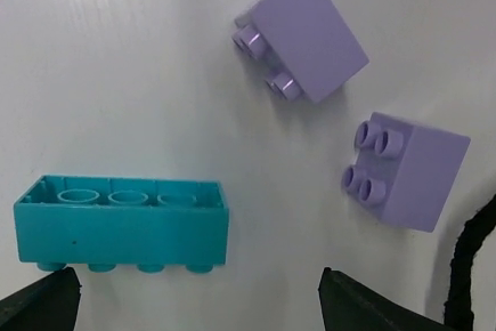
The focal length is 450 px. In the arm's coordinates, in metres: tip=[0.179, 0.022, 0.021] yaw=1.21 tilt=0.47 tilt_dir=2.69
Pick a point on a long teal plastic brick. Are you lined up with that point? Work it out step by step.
Long teal plastic brick: at (123, 227)
Going straight down, the gripper lands at: (197, 250)
Offset right in the image ≈ -0.021 m
Offset up in the image ≈ 0.024 m
Image right, in the arm's axes = (cos(yaw), sin(yaw)) = (cos(1.21), sin(1.21)) = (0.353, 0.936)
Image up, in the arm's axes = (-sin(yaw), cos(yaw)) = (-0.936, 0.353)
Move = offset right × image right + offset up × image up = -0.021 × (0.353, 0.936) + 0.024 × (-0.936, 0.353) = (-0.030, -0.011) m
New position = tip + move = (0.179, 0.022) + (-0.030, -0.011) = (0.149, 0.011) m
Distance to move = √((-0.030)² + (-0.011)²) = 0.032 m
Lined up (within 0.02 m)? 0.032 ≥ 0.02, so no
